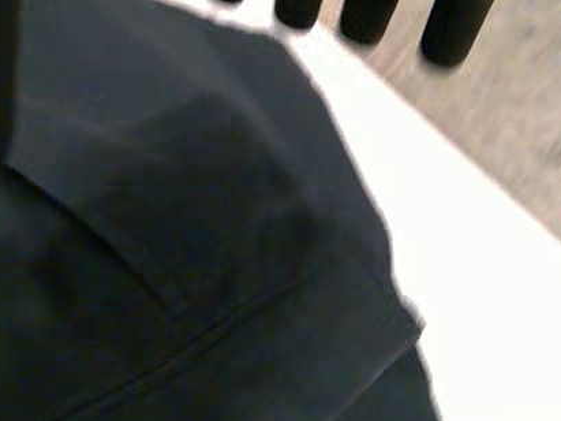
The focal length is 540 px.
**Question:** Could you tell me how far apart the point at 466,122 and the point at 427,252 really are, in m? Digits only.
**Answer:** 0.249

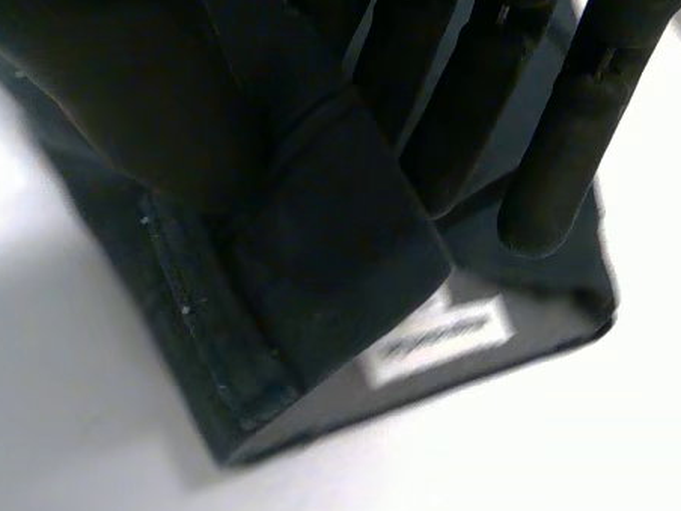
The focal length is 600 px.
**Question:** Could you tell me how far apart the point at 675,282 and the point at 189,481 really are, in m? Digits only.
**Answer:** 0.343

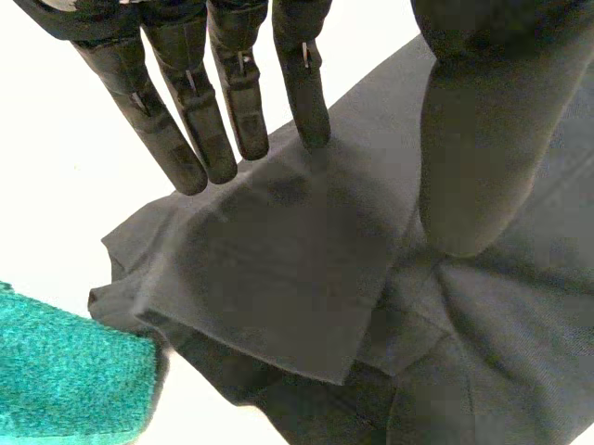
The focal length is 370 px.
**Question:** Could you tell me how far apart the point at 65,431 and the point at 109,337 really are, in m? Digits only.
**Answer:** 0.052

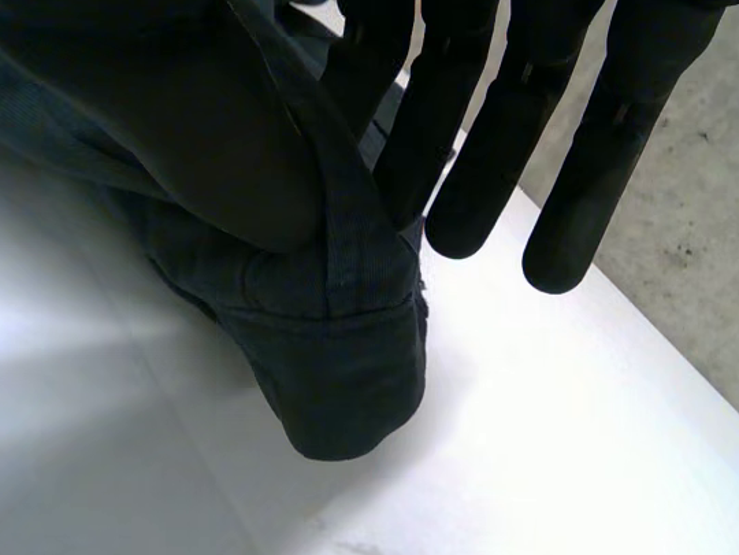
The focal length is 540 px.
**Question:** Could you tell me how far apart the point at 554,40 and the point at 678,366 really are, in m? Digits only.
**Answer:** 0.483

